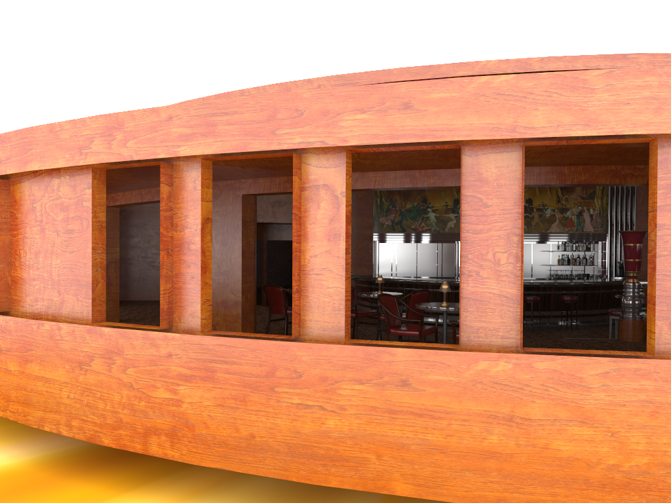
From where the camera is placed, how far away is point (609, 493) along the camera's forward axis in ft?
12.6

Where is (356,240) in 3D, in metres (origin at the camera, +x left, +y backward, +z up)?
(-0.57, -16.00, 0.54)

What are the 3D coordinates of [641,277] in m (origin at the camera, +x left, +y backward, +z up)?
(-8.02, -15.21, -0.47)

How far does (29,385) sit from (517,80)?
526cm

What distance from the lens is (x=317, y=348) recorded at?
434cm

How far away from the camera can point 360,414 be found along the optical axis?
4.25 m

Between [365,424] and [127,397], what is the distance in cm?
220

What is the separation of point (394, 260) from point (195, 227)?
1170 centimetres

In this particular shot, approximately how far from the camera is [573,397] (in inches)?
153

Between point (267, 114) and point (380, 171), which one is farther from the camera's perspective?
point (380, 171)

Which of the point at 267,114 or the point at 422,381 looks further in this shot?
the point at 267,114

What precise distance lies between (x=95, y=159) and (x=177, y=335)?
1.79 metres

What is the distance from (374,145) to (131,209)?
38.9 feet

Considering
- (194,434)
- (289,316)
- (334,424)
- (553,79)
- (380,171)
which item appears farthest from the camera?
(289,316)

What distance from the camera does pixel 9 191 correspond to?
6365 mm

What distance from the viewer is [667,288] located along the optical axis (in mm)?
3968

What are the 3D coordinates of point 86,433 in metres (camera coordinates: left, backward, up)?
(2.28, -5.32, -1.60)

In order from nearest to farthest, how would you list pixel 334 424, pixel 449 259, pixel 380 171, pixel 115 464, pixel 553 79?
pixel 553 79
pixel 334 424
pixel 115 464
pixel 380 171
pixel 449 259

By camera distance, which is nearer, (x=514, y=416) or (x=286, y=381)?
(x=514, y=416)

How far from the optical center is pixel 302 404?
4390 millimetres

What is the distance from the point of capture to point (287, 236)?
653 inches

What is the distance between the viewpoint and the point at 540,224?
1573cm

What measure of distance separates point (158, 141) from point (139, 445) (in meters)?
2.61
